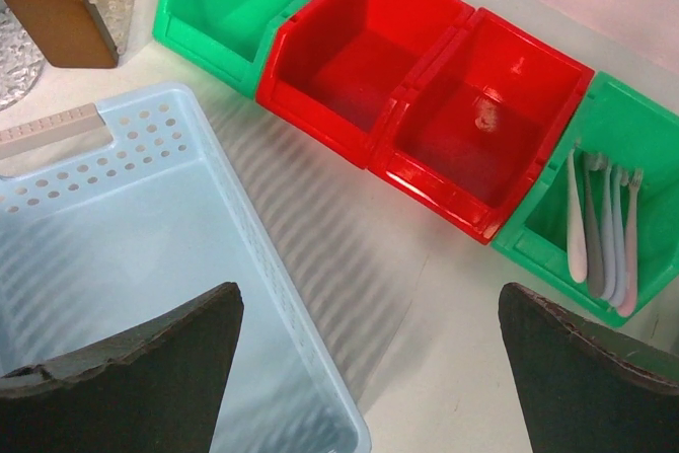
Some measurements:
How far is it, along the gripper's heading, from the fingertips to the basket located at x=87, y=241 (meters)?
Roughly 0.137 m
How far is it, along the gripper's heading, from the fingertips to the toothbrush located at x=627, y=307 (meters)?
Roughly 0.080 m
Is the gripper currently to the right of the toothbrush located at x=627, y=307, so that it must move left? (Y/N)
N
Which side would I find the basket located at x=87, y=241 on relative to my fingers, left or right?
Left
